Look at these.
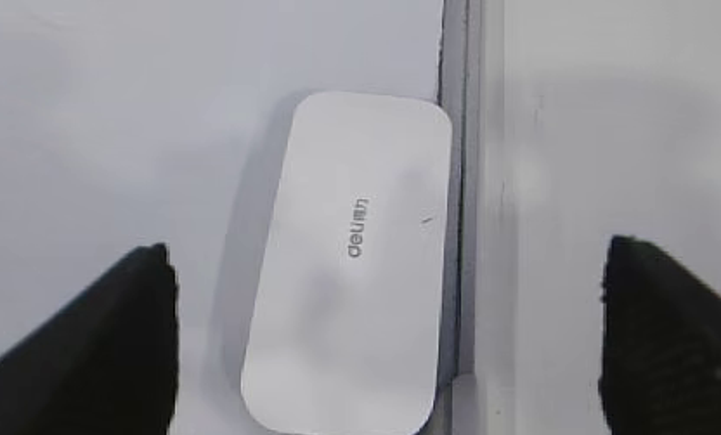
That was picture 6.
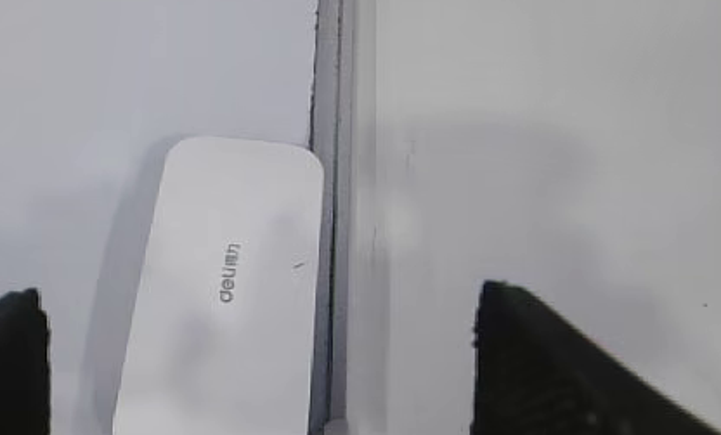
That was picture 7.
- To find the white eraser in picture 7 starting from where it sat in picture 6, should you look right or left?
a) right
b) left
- b
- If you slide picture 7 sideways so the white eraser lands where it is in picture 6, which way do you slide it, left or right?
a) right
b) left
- a
